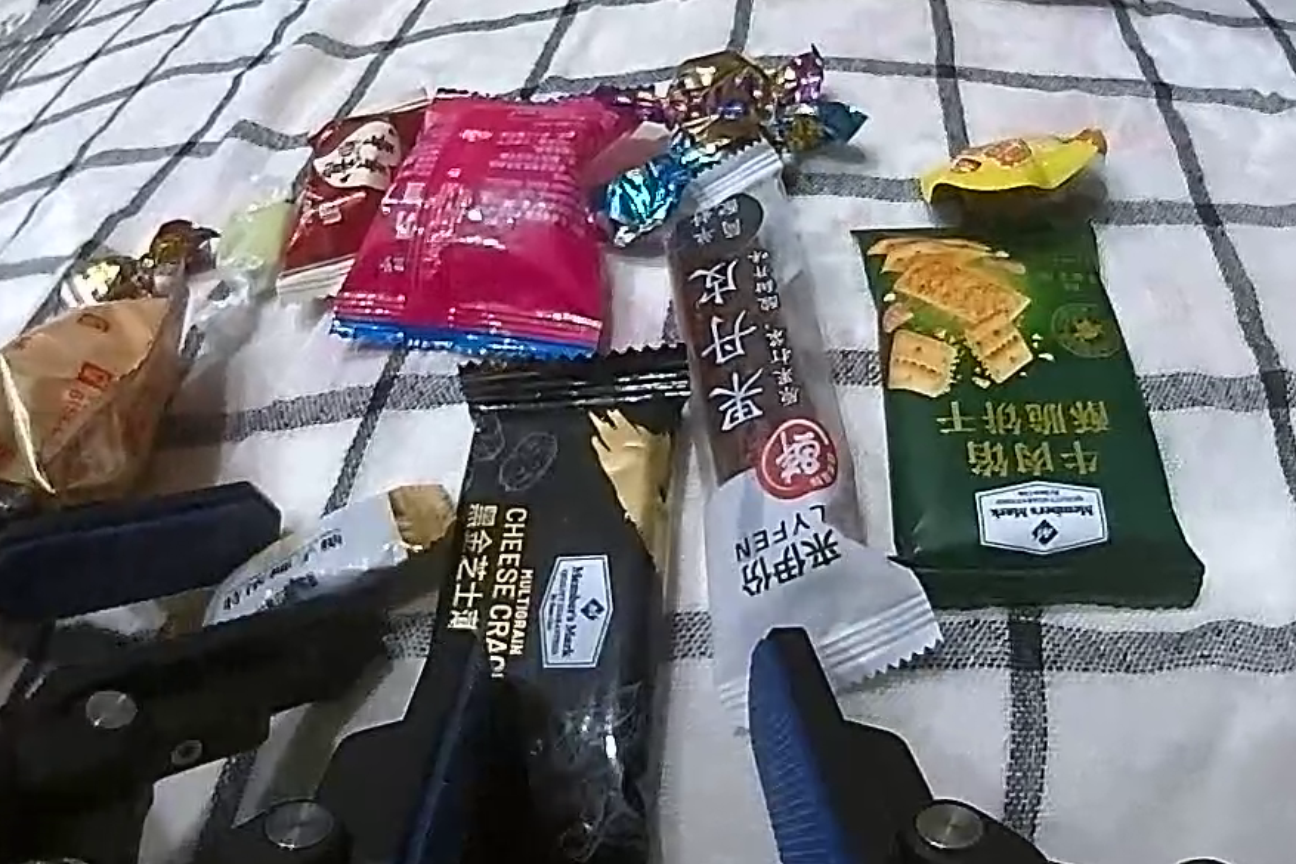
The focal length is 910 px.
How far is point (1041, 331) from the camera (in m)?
0.149
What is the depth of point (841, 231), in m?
0.187
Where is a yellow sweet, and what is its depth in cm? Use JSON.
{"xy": [1017, 169], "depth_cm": 16.4}
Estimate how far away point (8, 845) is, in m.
0.078
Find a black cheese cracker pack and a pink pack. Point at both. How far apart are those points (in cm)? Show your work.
Black cheese cracker pack: at (566, 575), depth: about 13.6 cm
Pink pack: at (485, 235), depth: about 17.6 cm
Gap across the image: about 6.2 cm
Depth gap = 17.6 - 13.6 = 4.0 cm
Straight-line distance = sqrt(gap across the image^2 + depth gap^2) = sqrt(6.2^2 + 4.0^2) = 7.4 cm
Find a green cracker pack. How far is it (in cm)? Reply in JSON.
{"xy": [1017, 412], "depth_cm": 13.9}
